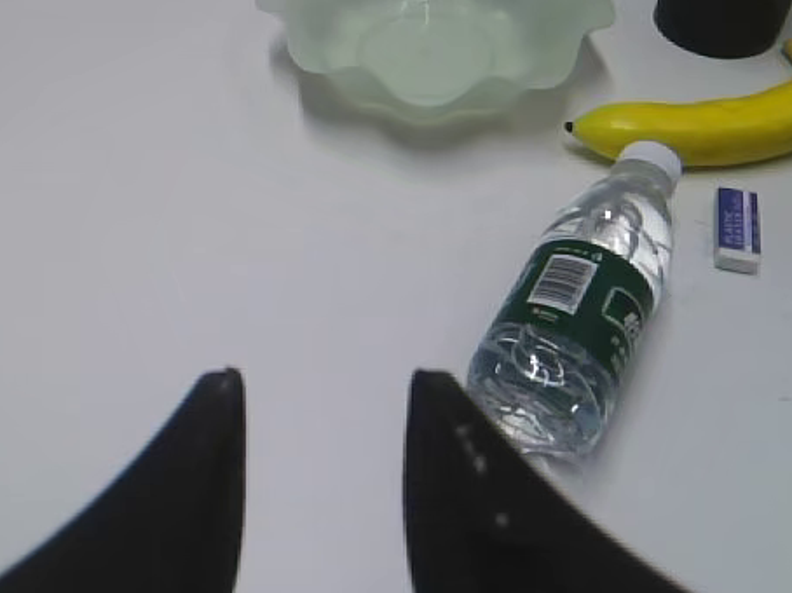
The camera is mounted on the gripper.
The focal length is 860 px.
Operator: from the fingertips, is the blue-and-white eraser seen at (x=735, y=206) under 20 cm away
Return a boolean.
Robot: false
Operator: How far does the bottle seen at (x=553, y=354) sit from the gripper fingertips (centimeters)?
Robot: Distance is 24.5 cm.
